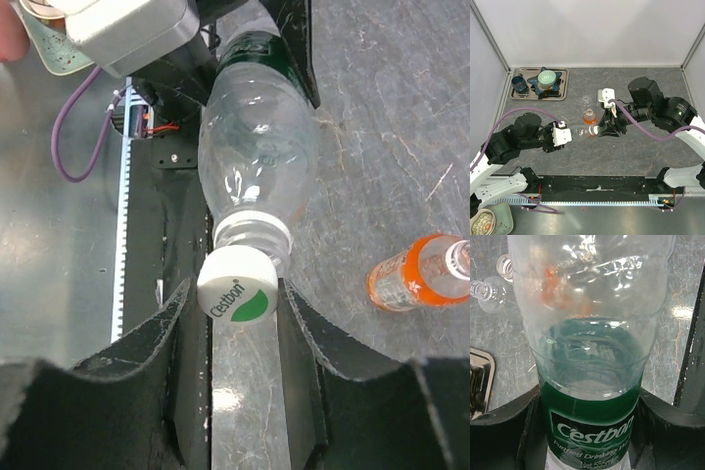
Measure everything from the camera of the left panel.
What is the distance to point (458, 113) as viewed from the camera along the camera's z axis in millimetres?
533

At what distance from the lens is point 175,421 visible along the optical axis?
0.255ft

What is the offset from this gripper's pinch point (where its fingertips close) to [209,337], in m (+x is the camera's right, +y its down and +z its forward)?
(-0.034, 0.112, 0.351)

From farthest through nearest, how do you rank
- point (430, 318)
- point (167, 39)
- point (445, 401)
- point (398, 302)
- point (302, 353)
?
point (430, 318), point (398, 302), point (167, 39), point (302, 353), point (445, 401)

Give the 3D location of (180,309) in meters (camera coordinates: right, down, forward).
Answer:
(-0.016, 0.022, 0.112)

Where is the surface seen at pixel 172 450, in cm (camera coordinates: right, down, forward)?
(-1.2, 4.3, 7.6)

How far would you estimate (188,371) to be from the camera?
98 mm

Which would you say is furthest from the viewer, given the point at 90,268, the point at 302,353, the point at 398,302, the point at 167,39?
the point at 90,268

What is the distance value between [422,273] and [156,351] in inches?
11.50

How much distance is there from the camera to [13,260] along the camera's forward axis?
54.5 centimetres

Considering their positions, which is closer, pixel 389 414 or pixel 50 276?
pixel 389 414

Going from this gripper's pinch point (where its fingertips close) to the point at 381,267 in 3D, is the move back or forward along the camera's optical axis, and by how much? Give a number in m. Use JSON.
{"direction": "forward", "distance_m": 0.285}

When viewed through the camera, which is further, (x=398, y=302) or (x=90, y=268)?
(x=90, y=268)

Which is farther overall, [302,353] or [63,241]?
[63,241]

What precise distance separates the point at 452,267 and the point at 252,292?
22.3cm

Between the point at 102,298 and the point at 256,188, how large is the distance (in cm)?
41.8

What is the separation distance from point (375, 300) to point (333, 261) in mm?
74

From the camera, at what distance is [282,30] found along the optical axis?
20.2cm

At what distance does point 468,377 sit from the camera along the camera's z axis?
0.033m

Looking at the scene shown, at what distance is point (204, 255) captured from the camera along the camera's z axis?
52.2 cm

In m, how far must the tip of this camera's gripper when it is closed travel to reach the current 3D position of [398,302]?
0.311

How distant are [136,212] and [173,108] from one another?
0.152 meters

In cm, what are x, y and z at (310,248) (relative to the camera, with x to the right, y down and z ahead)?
(10.0, 1.8, 51.0)

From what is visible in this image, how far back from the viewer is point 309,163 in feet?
0.595

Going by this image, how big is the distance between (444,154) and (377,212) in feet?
0.422

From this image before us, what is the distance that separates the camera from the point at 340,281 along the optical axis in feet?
1.626

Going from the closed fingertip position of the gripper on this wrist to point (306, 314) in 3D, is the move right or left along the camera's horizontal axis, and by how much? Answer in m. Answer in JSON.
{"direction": "right", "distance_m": 0.018}
